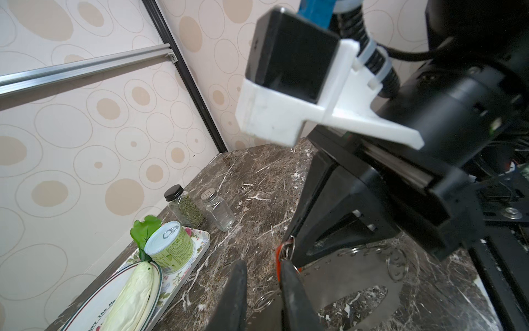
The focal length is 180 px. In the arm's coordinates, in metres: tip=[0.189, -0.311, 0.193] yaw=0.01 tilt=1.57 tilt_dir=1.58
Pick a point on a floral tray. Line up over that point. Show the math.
Floral tray: at (173, 280)
Spot straight below the gripper: below the picture
Gap right in the picture ≈ -0.247 m
Gap up in the picture ≈ 0.163 m
Picture right, in the arm's axes = (cos(yaw), sin(yaw)) = (cos(0.01), sin(0.01)) = (1.000, 0.010)
Picture up, in the arm's axes = (-sin(yaw), cos(yaw)) = (-0.010, 1.000)
Move = gap right × picture right + gap up × picture up = -0.247 × (1.000, 0.010) + 0.163 × (-0.010, 1.000) = (-0.249, 0.161) m
Goal = tip + move = (0.189, -0.311) + (-0.249, 0.161) = (-0.060, -0.150) m
Length of the move = √((-0.249)² + 0.161²) = 0.297 m
Lined up before the move (within 0.02 m)? 0.297 ≥ 0.02, so no
